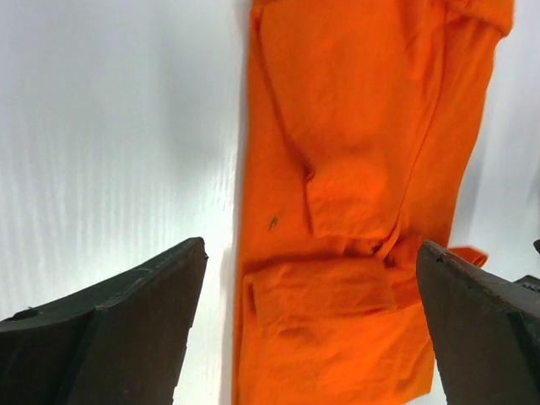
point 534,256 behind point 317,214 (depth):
167 millimeters
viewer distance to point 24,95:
178 millimeters
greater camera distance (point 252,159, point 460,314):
Point 252,159
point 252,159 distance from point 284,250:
68 millimeters
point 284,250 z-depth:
252 millimeters
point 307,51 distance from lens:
220 millimeters
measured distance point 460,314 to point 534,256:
424 millimeters
